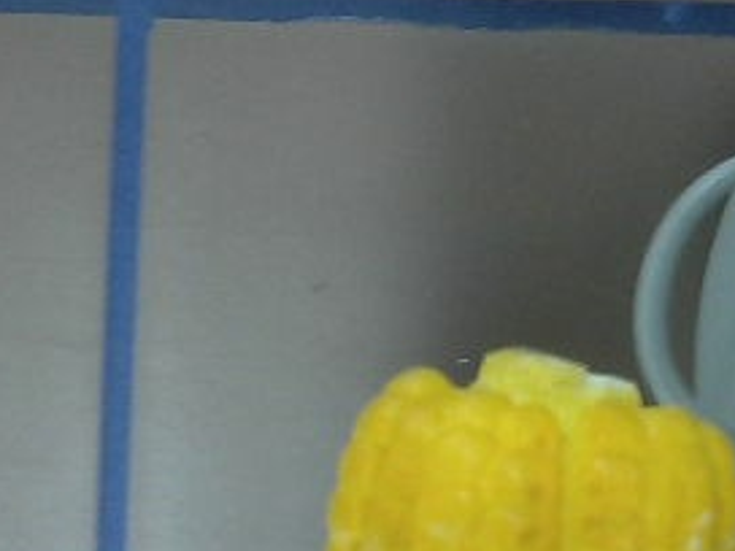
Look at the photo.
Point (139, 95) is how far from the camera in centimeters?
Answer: 38.5 cm.
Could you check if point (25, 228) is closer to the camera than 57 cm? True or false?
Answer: True.
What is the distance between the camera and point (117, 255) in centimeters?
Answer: 38.8 cm.
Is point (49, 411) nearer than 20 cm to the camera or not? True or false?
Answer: False.
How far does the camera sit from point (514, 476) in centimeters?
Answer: 13.8 cm.
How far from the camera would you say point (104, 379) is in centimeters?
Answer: 39.0 cm.
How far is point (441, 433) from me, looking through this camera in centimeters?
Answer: 14.5 cm.
